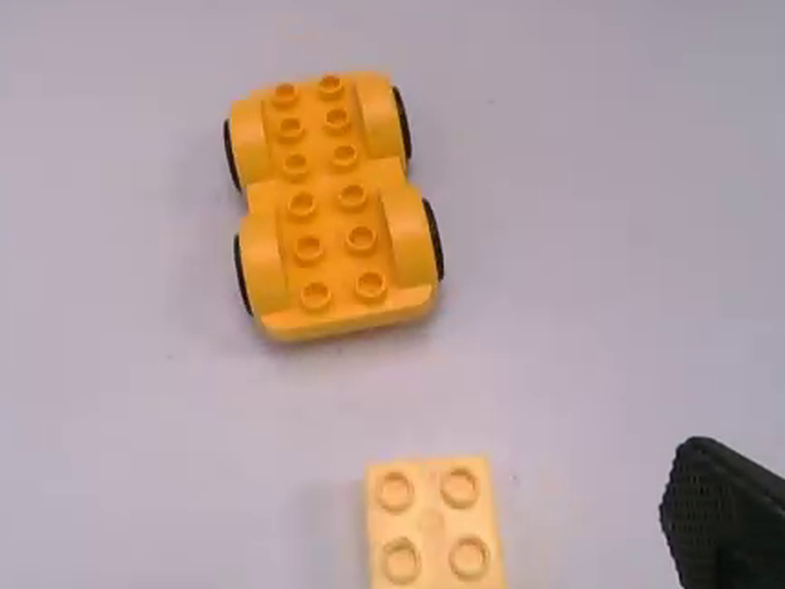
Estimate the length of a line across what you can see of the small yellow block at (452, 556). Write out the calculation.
True size ≈ 3.3 cm
Edges: (367, 561), (501, 554)
Size in pixels = √((501 - 367)² + (561 - 554)²) = 134 px
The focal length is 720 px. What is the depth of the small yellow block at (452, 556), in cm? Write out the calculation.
Distance = focal length · true size / size in pixels = 720 · 3.3 / 134 = 17.7 cm
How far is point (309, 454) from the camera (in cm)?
21.0
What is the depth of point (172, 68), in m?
0.300
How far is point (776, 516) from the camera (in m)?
0.072
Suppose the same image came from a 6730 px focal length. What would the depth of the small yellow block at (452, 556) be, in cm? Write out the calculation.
Distance = focal length · true size / size in pixels = 6730 · 3.3 / 134 = 165.7 cm
